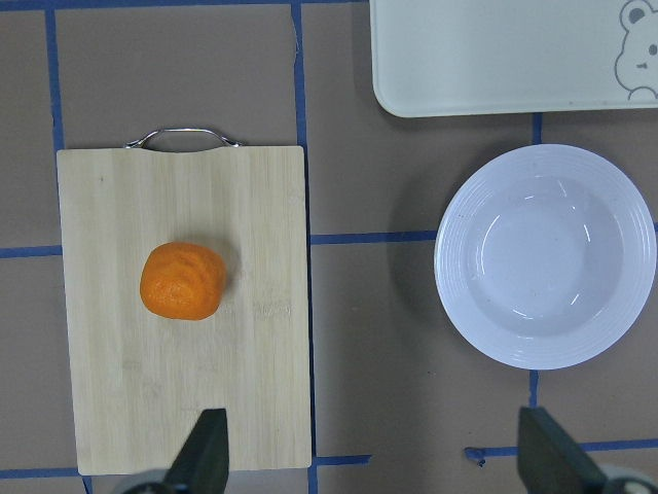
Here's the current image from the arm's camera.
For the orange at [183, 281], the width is 7.5 cm.
